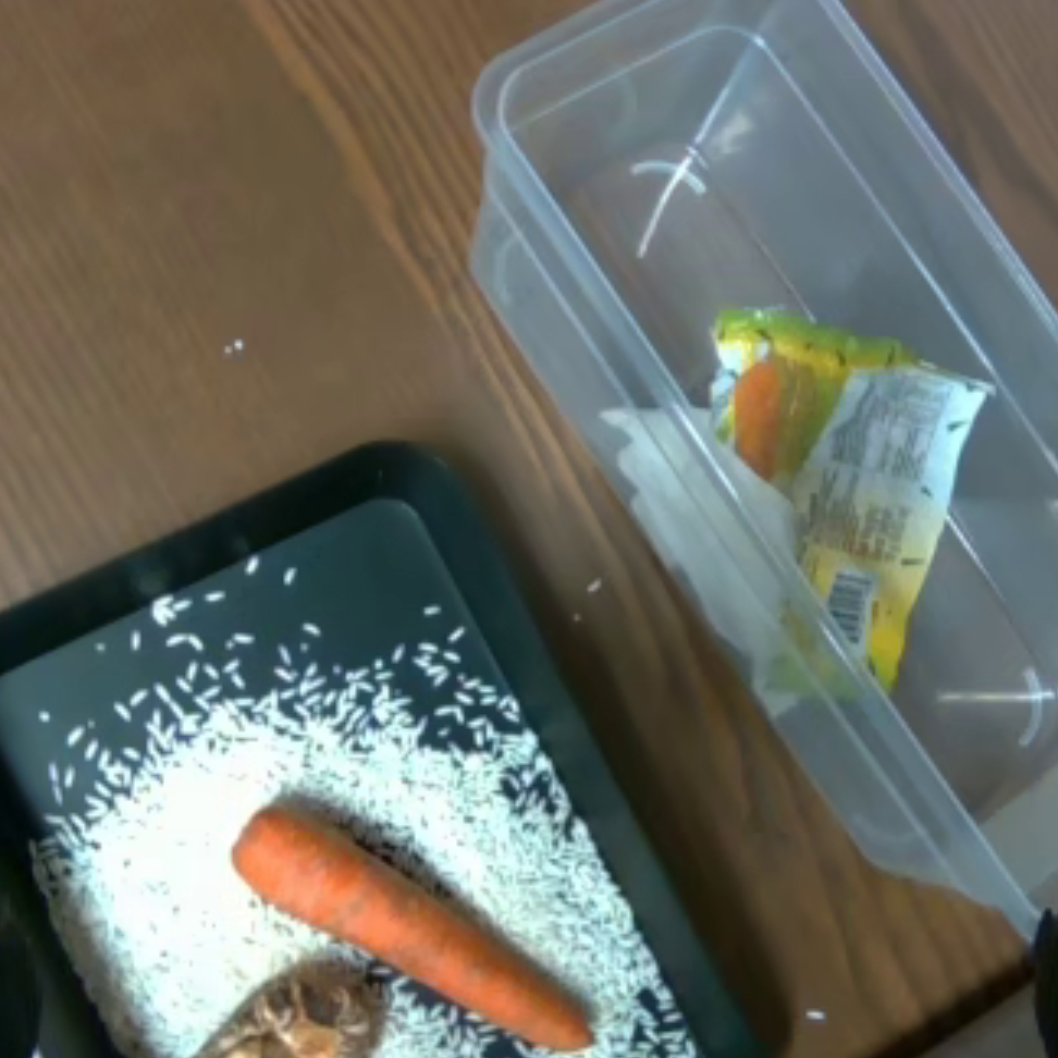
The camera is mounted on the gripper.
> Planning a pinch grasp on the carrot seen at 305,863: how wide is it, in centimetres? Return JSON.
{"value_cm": 2.5}
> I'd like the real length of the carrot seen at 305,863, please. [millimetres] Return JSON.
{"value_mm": 128}
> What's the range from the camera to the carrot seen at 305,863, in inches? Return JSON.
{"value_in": 13.0}
